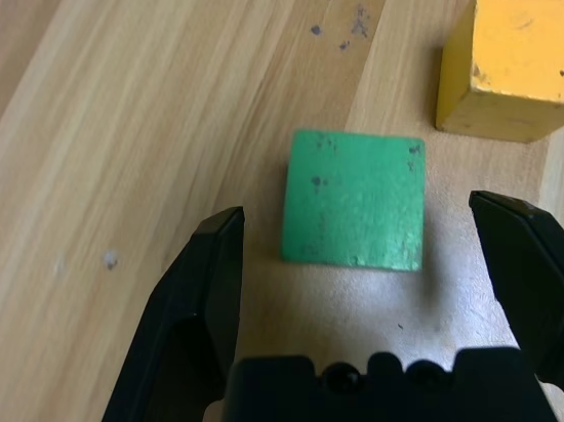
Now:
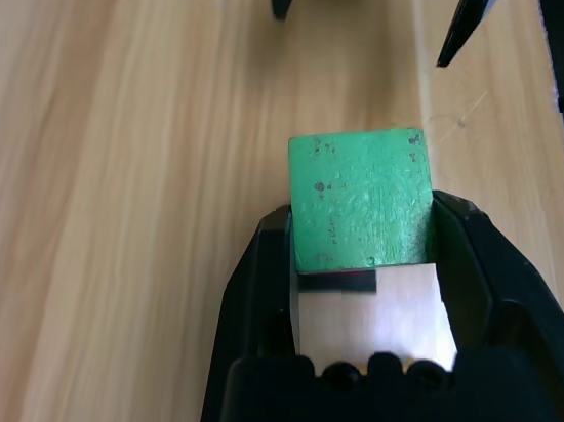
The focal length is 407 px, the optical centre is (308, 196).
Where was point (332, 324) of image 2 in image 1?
[453, 6]
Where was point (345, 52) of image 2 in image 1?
out of view
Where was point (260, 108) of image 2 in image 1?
out of view
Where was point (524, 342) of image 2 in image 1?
on the gripper
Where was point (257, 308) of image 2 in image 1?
on the gripper
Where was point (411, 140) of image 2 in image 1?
moved
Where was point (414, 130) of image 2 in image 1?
moved
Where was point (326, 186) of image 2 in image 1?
moved
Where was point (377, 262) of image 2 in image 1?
moved
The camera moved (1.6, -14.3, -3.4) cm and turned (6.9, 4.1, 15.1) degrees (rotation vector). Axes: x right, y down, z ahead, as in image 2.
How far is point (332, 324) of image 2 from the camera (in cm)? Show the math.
Same point in image 1: (453, 6)
Lens distortion: small
Without the rotation = (453, 6) rotated by (-6.9, -4.1, -15.1) degrees = (371, 40)
Disparity in y = 40 − 324 = -284 px
Pixels from centre = 40 − 196 = -156 px
Depth = (focal length × move down − pixels from centre × move ahead) / disparity = (407 × (-14.3) − (-156) × (-3.4)) / (-284) = (-5820.1 − 530.4) / (-284) = -6350.5 / (-284) = 22.4 cm
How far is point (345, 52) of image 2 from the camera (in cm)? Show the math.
Same point in image 1: out of view, so can't triangulate
Estimated depth ≈ 27.8 cm
